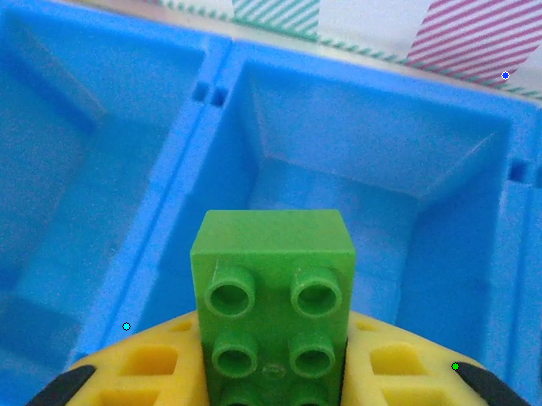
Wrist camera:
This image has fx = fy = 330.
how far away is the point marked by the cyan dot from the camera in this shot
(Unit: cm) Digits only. 13.7
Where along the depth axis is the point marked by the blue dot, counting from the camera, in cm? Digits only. 28.5
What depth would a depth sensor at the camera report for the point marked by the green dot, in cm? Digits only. 6.1
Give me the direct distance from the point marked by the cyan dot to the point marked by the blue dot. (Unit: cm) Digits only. 34.4
